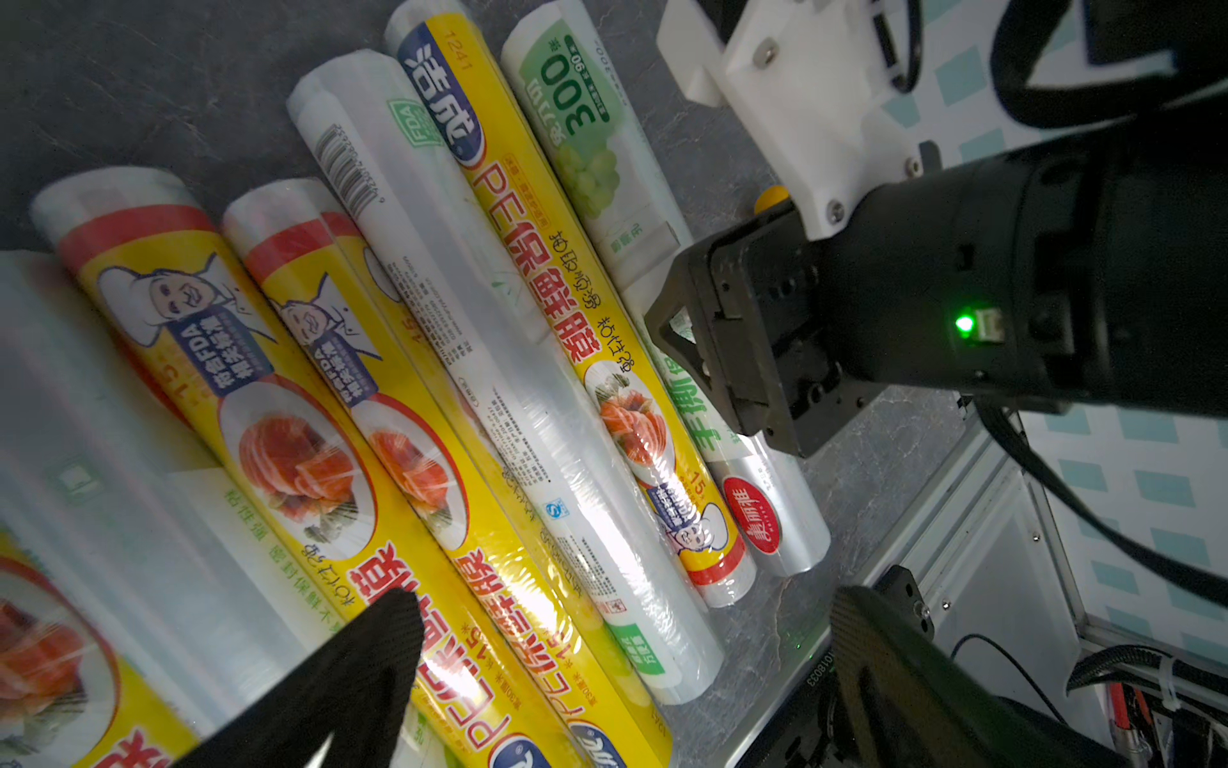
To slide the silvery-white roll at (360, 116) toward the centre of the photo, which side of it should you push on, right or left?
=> Left
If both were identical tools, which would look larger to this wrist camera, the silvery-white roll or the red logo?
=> The silvery-white roll
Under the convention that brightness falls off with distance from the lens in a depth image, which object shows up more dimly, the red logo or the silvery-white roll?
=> The red logo
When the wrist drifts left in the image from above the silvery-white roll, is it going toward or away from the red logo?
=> Away from
